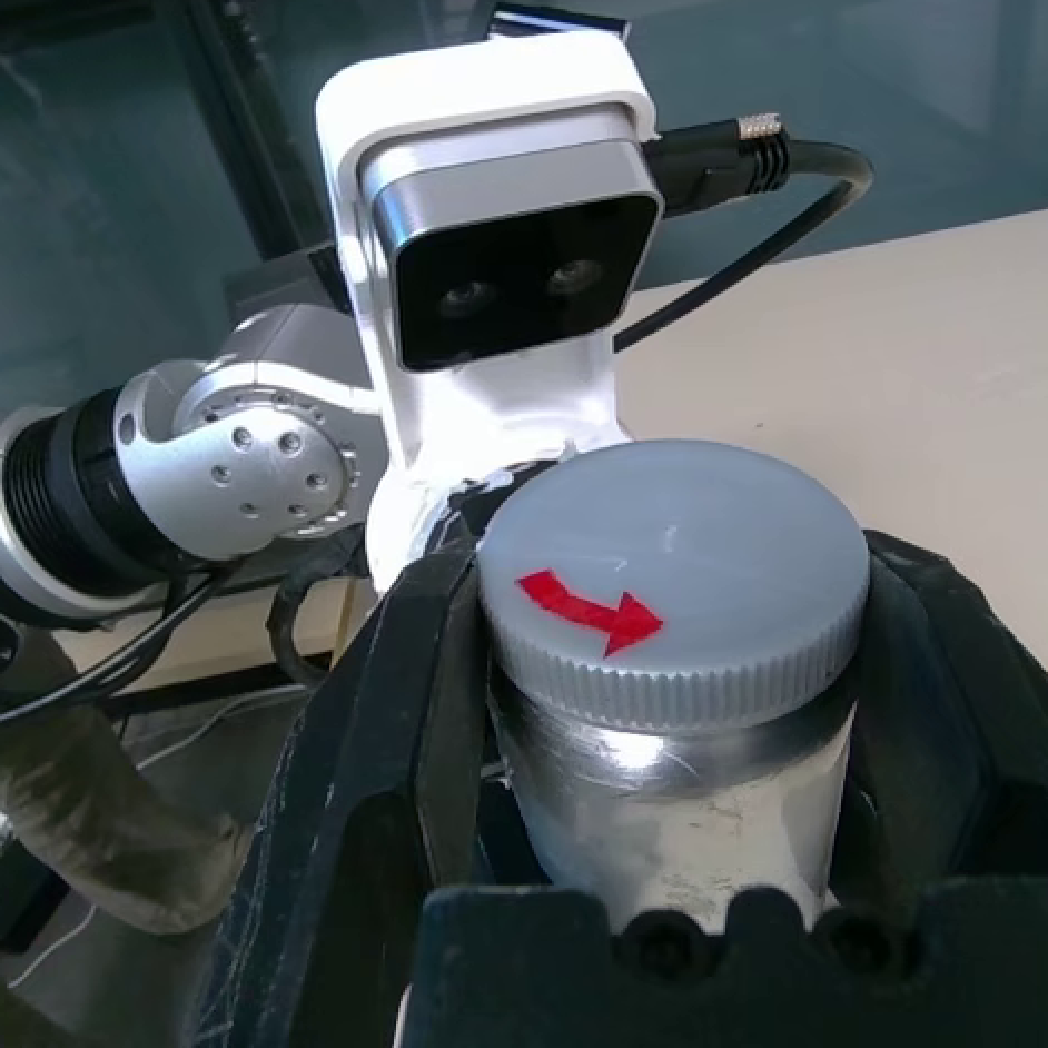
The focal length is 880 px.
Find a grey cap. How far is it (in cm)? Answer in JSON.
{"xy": [677, 581], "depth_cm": 11.6}
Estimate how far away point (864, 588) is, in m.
0.113
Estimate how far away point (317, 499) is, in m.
0.248
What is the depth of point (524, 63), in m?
0.143
